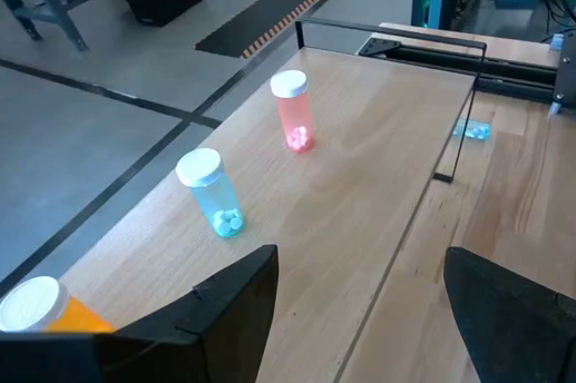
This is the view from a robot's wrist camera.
Spin the picture a full turn in its own plane. Which side of the white cap at (x=290, y=81) is the orange bottle at (x=39, y=308) on then, right or left?
Answer:
Left.
Which direction, right or left, is a sideways-moving arm going if it passes over the white cap at (x=290, y=81) before the orange bottle at (x=39, y=308)?
Answer:
Left.
Does the white cap at (x=290, y=81) fail to be nearer the camera than the orange bottle at (x=39, y=308)?
Answer:
Yes.
If this image loads line by line from the bottom up, which of the white cap at (x=290, y=81) or the orange bottle at (x=39, y=308) appears on screen first?
Answer:
The orange bottle.
